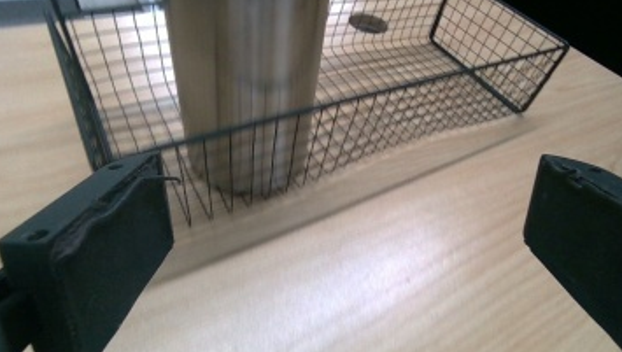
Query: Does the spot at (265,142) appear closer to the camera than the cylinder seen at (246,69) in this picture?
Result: No.
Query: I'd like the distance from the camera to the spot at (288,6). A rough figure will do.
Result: Its depth is about 7 inches.
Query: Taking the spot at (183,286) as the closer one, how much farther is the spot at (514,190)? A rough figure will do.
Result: About 3 inches further away.
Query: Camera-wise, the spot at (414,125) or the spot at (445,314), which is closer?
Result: The spot at (445,314).
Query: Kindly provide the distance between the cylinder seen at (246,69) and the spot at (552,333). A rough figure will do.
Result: About 9 inches.
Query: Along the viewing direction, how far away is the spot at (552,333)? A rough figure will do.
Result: It's roughly 9 inches from the lens.
